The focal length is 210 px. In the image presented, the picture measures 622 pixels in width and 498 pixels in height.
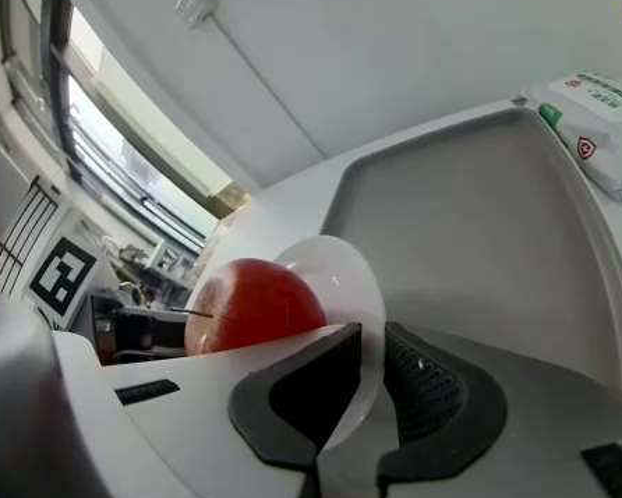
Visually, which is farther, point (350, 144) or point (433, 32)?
point (350, 144)

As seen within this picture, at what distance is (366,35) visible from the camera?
27.7 cm

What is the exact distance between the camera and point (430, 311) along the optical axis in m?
0.135

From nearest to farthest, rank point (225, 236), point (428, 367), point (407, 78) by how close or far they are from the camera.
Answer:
point (428, 367), point (407, 78), point (225, 236)

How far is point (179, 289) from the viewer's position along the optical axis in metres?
3.155

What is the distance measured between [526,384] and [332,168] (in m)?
0.439

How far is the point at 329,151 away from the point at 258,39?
333 millimetres

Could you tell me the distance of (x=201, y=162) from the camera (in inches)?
51.16

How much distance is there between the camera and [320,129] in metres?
0.502

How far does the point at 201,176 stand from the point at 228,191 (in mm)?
218

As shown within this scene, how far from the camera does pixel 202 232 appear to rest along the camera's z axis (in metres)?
2.146

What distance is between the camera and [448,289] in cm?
13.2

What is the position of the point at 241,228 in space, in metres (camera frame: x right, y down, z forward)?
(-0.197, -0.056, 0.610)

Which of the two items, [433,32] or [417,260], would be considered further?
[433,32]

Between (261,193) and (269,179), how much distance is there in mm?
81

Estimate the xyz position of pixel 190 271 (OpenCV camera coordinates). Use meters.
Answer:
(-1.692, 0.331, 2.942)

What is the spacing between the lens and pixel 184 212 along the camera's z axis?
193.3 cm

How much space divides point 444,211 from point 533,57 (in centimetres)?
43.4

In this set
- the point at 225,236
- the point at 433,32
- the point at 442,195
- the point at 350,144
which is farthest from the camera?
the point at 225,236

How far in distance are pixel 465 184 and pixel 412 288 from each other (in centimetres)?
11.4

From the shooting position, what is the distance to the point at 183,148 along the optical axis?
1.234 metres

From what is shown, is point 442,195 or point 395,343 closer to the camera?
point 395,343

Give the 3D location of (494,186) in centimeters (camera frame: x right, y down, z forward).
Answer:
(15.9, -5.3, 13.5)
